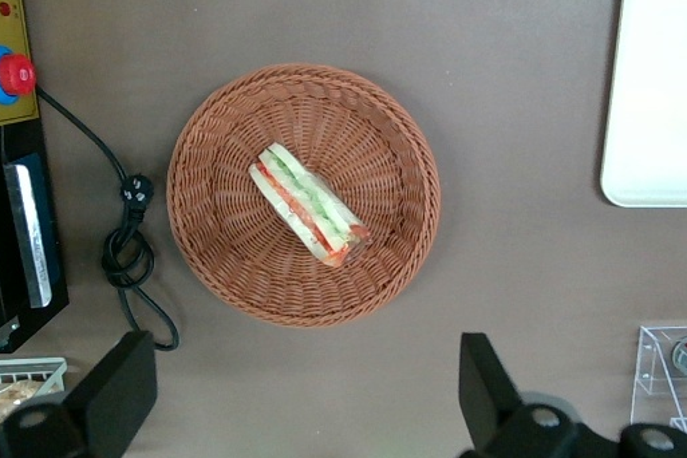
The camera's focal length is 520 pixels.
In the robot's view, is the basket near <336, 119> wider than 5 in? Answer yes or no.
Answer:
Yes
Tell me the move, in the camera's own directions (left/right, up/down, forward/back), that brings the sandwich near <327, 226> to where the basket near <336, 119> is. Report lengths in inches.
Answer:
0.3 to the right, 4.4 up and 3.0 forward
